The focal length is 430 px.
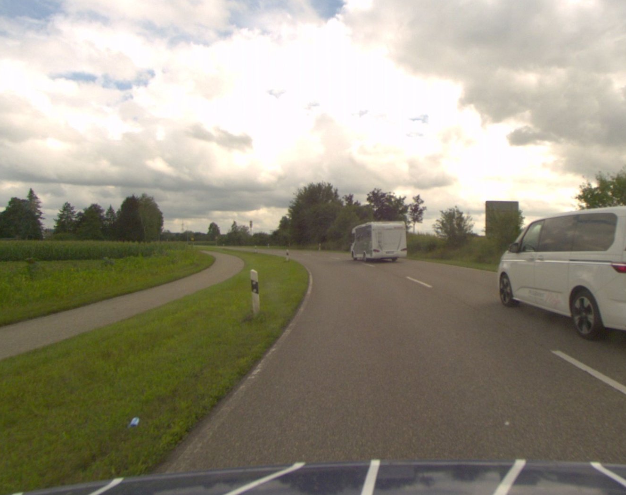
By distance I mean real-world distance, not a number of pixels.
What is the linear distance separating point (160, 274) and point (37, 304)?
32.0 feet

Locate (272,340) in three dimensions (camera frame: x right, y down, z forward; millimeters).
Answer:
(-610, 1573, 7507)

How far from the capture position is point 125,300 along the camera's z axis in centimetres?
1521

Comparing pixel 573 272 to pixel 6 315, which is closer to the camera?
pixel 573 272

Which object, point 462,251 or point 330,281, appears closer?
point 330,281

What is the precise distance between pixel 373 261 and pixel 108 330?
22.1 m

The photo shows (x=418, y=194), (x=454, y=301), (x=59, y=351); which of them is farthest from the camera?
(x=418, y=194)

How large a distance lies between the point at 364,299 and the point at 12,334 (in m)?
7.96

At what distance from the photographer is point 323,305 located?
1125 centimetres

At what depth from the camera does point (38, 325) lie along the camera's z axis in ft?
36.7

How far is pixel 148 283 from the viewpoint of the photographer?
19802mm

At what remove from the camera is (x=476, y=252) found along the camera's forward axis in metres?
27.7

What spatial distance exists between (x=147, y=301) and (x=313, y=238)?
5813 centimetres

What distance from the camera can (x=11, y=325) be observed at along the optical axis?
10.8 metres

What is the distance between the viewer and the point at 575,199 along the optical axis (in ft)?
50.7

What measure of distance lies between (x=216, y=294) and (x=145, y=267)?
12968 mm

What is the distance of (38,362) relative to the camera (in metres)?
7.21

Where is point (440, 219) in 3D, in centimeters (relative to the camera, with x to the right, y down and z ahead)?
(996, -213, 3162)

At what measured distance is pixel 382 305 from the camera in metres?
10.8

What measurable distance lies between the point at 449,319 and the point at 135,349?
19.1ft

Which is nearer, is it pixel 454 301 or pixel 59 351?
pixel 59 351

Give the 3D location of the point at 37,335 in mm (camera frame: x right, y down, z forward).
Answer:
(-5530, 1814, 9835)

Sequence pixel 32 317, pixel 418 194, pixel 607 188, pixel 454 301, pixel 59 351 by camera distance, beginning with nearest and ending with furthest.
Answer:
pixel 59 351, pixel 454 301, pixel 32 317, pixel 607 188, pixel 418 194
